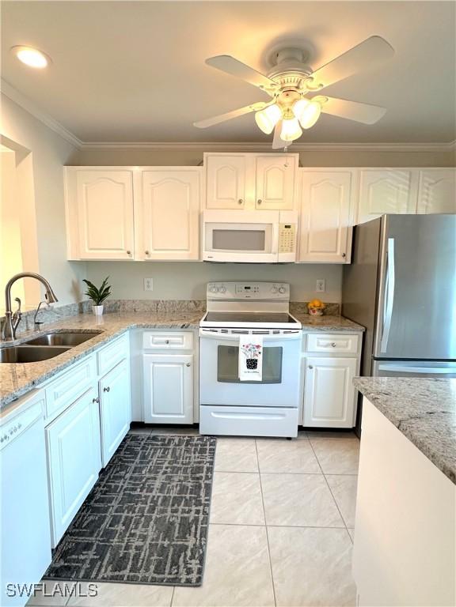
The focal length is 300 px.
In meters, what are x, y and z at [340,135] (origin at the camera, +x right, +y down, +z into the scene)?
(0.92, -1.37, 2.46)

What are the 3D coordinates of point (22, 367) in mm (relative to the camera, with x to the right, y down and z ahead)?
(-872, 274, 1279)

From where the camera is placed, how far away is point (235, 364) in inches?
90.1

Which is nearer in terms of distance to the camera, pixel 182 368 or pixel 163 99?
pixel 163 99

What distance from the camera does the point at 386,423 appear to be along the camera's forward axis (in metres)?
0.97

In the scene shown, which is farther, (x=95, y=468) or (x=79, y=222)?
(x=79, y=222)

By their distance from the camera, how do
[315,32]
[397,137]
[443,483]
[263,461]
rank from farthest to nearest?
[397,137]
[263,461]
[315,32]
[443,483]

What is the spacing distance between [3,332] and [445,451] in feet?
6.92

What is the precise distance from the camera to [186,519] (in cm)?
159

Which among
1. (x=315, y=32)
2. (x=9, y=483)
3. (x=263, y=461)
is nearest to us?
(x=9, y=483)

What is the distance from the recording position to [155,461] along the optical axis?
2.07m

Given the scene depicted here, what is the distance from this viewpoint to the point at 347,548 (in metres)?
1.44

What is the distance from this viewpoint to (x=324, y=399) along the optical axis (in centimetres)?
239

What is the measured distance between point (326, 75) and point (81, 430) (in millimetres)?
1986

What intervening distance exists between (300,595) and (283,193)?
243 cm

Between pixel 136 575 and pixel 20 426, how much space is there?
851 millimetres

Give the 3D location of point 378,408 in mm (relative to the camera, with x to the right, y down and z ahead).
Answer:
(464, 324, 931)

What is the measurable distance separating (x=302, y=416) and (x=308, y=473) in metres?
0.51

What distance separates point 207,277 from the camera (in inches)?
113

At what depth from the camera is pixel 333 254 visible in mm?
2547

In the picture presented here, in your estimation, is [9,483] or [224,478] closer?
[9,483]

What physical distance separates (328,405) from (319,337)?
0.55 meters

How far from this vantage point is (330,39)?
1.39 m
